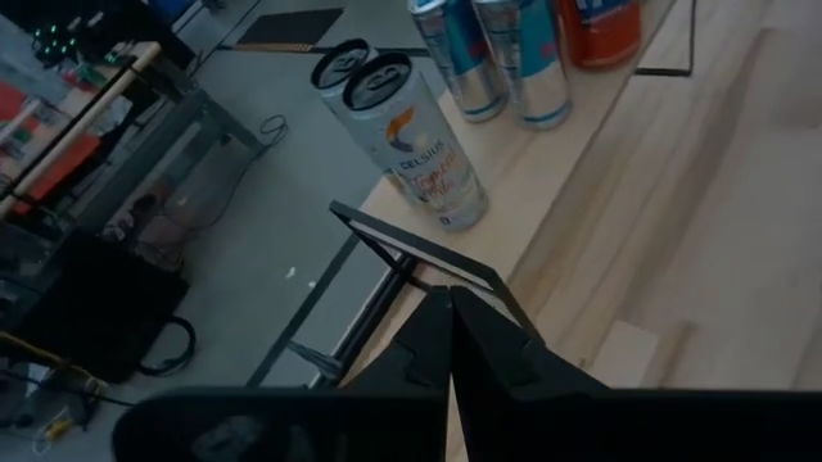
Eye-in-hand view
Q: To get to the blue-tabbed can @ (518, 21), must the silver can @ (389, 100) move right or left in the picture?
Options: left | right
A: right
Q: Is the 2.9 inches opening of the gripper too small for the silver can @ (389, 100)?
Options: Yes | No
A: No
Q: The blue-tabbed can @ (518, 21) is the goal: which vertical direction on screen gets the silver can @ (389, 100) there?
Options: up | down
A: up
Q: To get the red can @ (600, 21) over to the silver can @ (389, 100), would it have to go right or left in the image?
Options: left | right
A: left
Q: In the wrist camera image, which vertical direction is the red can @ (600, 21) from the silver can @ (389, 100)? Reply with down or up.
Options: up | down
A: up
